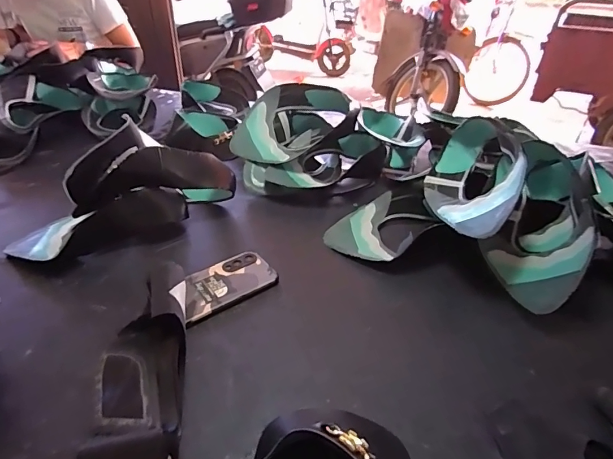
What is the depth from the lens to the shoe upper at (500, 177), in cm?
64.0
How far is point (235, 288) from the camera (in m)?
0.557
